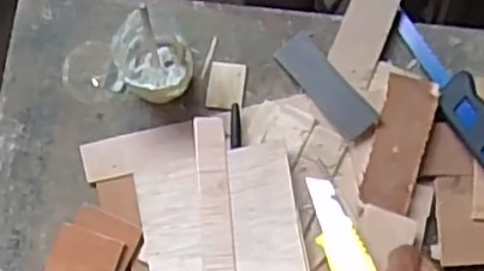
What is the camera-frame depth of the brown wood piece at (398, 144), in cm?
54.9
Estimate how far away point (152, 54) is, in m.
0.545
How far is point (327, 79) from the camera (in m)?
0.564
